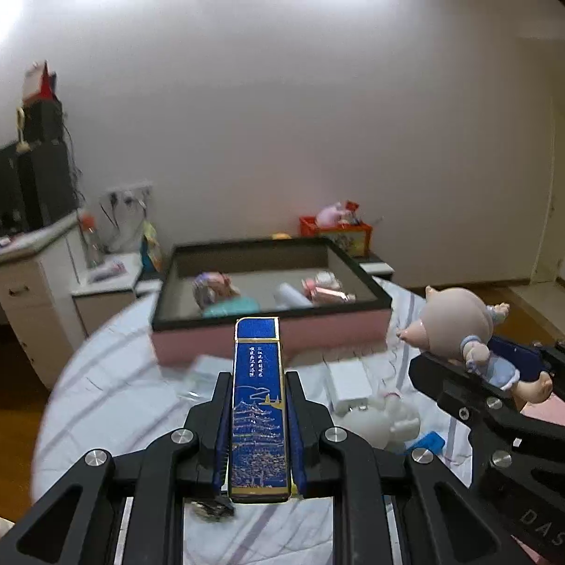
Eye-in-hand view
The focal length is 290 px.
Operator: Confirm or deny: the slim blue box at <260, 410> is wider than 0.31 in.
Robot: yes
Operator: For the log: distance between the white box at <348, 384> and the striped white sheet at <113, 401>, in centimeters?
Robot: Approximately 23.4 cm.
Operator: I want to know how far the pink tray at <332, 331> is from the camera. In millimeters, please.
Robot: 317 mm or so.
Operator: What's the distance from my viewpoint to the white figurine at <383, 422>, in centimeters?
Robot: The white figurine at <383, 422> sits about 18.9 cm away.
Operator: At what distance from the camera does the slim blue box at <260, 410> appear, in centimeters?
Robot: It's about 9.8 cm away.
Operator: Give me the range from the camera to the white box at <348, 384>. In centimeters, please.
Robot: Estimated at 25.5 cm.
